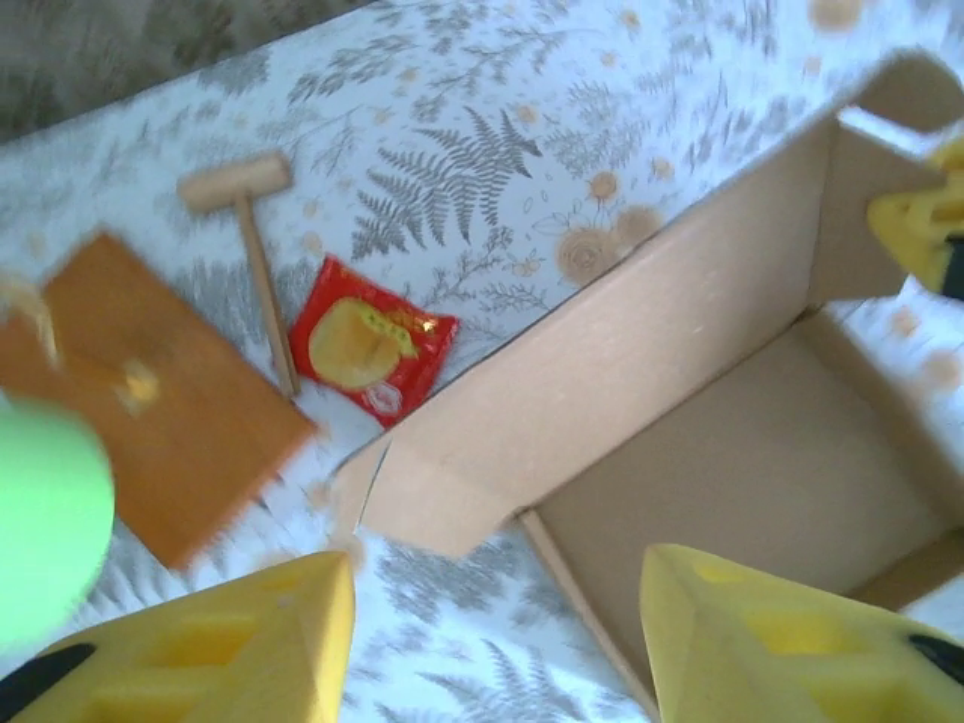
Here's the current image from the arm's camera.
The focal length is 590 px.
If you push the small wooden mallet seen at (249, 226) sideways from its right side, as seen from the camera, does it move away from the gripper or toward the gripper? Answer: away from the gripper
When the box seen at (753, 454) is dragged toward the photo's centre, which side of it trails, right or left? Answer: right
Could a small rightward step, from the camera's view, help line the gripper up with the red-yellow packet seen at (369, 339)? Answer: no
